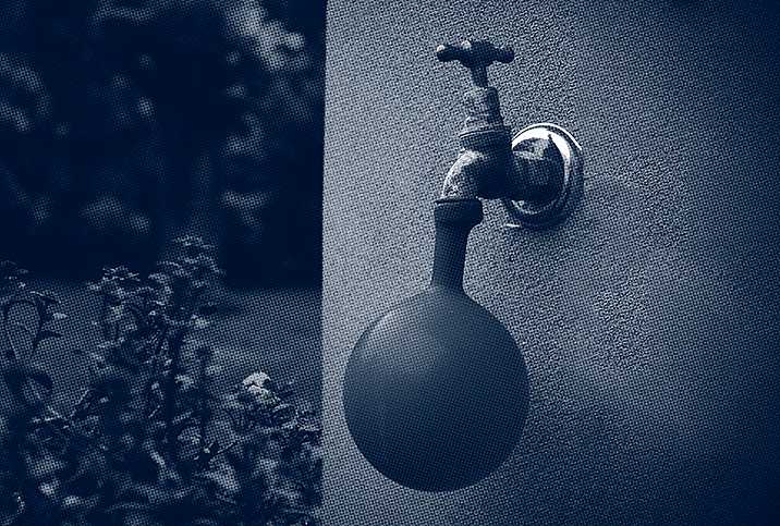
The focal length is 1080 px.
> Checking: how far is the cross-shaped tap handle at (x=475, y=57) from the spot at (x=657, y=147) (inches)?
5 in
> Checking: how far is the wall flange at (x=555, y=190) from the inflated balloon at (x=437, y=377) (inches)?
8 in
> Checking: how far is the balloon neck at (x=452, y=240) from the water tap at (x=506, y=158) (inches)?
3 in
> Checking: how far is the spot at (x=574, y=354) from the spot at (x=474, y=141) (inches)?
7 in
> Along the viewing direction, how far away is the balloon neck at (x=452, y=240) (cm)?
71 cm
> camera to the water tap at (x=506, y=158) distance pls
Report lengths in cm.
75 cm
